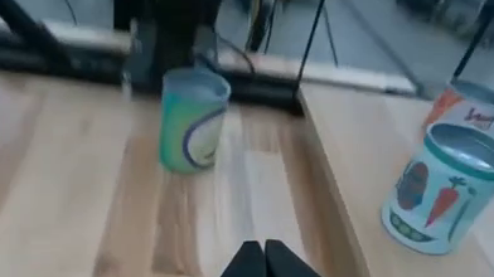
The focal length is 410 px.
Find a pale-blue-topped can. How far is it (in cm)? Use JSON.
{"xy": [195, 92], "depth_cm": 38.0}
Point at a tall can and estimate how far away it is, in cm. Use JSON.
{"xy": [468, 106], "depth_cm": 43.0}
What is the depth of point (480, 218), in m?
0.366
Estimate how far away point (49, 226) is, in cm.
34.0
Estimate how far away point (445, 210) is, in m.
0.294
